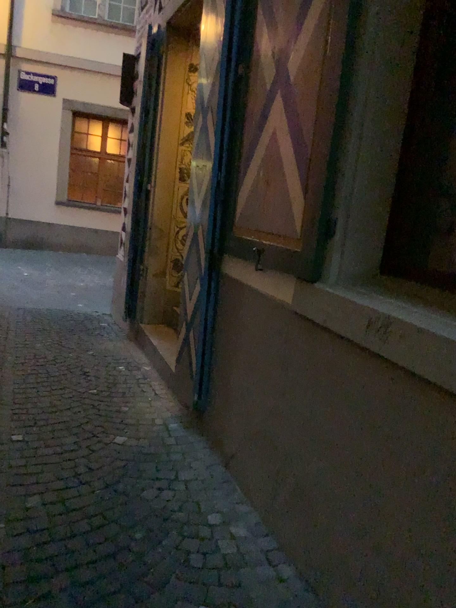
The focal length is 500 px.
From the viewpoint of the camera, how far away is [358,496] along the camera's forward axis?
1.60 m

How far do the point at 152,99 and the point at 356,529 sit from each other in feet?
12.6

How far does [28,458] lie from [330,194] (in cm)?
195

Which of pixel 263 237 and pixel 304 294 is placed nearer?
pixel 304 294

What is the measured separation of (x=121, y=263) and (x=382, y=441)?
3.58 meters

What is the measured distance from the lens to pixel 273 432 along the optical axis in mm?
2133

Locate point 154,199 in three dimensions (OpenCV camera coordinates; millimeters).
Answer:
(-651, -875, 4508)

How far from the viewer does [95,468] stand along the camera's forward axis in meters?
2.51

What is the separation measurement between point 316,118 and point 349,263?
1.83 ft

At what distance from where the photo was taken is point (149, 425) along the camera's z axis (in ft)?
10.1

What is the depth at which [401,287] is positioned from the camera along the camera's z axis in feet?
5.61

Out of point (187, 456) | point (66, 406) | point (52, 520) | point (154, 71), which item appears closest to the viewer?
point (52, 520)

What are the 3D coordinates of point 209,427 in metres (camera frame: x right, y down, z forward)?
(-0.10, 0.75, 2.91)

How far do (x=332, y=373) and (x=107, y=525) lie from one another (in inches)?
44.8

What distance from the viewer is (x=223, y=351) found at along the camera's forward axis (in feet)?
8.87

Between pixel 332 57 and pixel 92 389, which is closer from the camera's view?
pixel 332 57

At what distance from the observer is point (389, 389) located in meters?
1.48

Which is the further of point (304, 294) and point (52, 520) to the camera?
point (52, 520)

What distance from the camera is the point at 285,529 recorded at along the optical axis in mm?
1988

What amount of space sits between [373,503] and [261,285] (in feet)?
3.56

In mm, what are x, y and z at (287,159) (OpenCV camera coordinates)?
(245, -563, 2053)

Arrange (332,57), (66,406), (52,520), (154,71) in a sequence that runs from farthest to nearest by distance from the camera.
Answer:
(154,71) > (66,406) > (52,520) > (332,57)

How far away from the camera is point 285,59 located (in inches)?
82.5
